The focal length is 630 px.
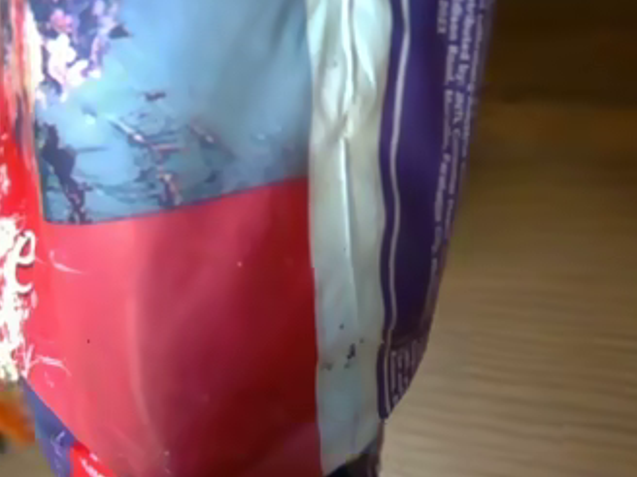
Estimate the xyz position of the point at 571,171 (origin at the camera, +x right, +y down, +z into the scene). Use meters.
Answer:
(0.083, -0.022, 0.227)

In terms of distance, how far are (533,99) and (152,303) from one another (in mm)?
196

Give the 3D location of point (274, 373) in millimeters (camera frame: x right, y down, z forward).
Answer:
(-5, 15, 70)

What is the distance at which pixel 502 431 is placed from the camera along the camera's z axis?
0.747ft

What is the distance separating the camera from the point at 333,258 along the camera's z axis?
7.1 centimetres

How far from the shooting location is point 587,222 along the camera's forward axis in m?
0.226

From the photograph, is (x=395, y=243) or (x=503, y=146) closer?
(x=395, y=243)

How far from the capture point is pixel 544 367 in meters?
0.227

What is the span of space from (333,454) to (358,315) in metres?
0.017

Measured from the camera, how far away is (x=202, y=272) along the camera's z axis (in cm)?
6.5

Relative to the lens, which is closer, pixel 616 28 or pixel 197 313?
pixel 197 313

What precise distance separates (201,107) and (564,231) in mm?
190

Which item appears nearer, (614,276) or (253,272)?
(253,272)

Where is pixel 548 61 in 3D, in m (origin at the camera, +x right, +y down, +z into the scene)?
(0.077, -0.061, 0.230)

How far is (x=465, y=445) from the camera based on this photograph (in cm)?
22.9

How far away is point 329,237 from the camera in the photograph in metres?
0.070

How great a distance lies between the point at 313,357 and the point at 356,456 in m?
0.015

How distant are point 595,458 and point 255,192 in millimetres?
200

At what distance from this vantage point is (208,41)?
6.1 centimetres

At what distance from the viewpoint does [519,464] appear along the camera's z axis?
22.6 cm

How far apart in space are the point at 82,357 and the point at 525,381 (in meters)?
0.188
